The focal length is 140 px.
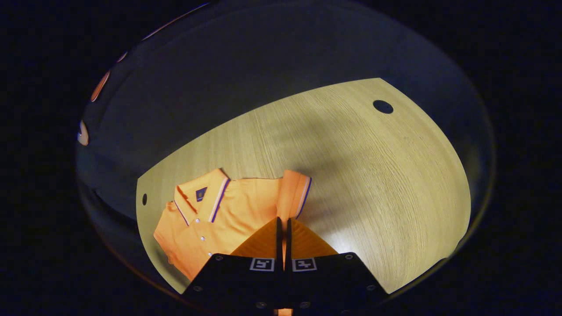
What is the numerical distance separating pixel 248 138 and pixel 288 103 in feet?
0.467

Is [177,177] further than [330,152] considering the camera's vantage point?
Yes

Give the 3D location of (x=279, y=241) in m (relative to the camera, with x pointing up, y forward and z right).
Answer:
(-0.073, 0.097, -0.002)

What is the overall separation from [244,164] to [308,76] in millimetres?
268

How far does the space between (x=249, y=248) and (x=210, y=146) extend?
0.315 m

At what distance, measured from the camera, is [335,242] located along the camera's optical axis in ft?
0.548

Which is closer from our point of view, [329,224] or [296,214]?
[296,214]

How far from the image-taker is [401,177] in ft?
0.590

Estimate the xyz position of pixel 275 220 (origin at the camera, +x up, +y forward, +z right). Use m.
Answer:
(-0.070, 0.138, -0.007)

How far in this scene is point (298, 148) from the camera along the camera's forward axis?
0.851 feet

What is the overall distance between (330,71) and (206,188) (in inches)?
16.37

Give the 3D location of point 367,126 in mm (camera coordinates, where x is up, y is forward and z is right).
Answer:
(83, 242, 175)

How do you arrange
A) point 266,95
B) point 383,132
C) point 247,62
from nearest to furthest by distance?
1. point 247,62
2. point 383,132
3. point 266,95

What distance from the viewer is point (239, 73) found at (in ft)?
0.700

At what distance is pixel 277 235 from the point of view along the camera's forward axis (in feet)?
0.350

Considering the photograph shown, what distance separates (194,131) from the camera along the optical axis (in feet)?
1.095

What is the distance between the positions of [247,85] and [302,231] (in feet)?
1.005

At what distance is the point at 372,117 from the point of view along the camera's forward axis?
0.247 metres

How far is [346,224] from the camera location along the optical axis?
0.174m

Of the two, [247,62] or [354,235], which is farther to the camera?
[247,62]

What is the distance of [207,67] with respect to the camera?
0.171 meters

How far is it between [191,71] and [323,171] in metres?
0.318

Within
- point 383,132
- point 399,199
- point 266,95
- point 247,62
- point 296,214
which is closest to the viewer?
point 296,214
